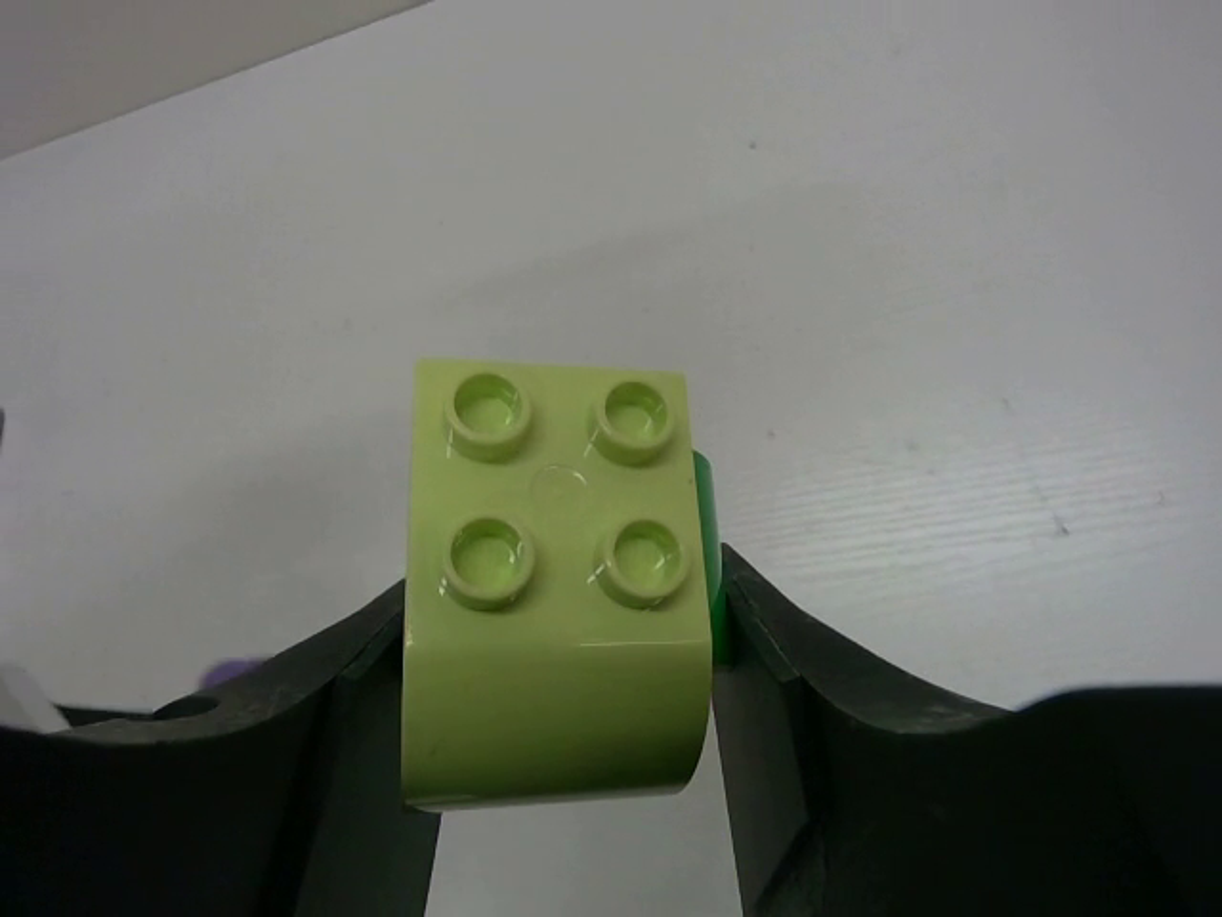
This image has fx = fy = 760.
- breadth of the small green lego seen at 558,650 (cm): 4
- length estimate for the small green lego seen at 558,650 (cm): 6
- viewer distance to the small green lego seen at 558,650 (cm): 10
